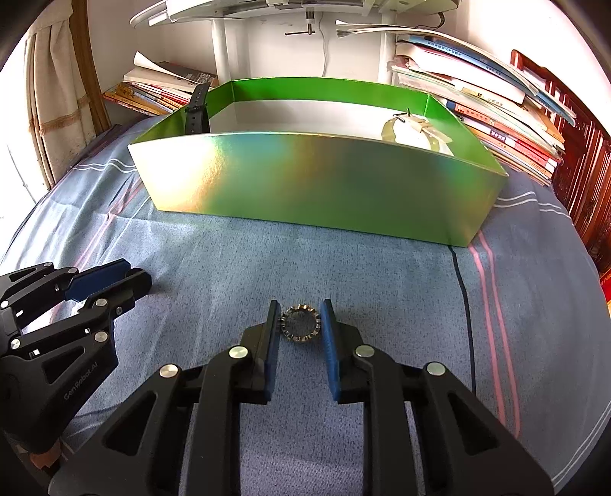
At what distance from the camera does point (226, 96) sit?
0.839 ft

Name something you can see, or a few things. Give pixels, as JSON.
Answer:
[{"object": "beaded ring", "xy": [300, 323]}, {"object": "white stand post", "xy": [220, 46]}]

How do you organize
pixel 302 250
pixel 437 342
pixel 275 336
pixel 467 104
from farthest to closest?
pixel 467 104 > pixel 302 250 > pixel 437 342 > pixel 275 336

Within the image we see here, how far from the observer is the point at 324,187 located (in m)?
0.141

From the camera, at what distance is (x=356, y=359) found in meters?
0.073

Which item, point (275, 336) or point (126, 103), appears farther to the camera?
point (126, 103)

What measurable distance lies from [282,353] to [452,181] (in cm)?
13.9

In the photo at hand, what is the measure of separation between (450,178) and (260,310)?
13.7 cm

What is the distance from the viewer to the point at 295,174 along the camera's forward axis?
0.451 ft

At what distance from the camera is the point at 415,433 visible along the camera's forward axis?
81mm

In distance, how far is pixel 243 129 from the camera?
1.002ft

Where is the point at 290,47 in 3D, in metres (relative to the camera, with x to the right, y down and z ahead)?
(-0.028, -0.449, 0.382)

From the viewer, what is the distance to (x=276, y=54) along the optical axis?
0.399 m

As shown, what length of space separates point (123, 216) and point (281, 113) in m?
0.240

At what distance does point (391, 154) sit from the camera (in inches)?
4.49

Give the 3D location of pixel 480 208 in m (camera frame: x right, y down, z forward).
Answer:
(0.121, -0.027, 0.124)

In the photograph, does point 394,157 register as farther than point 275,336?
Yes

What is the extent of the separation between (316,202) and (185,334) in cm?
11.7
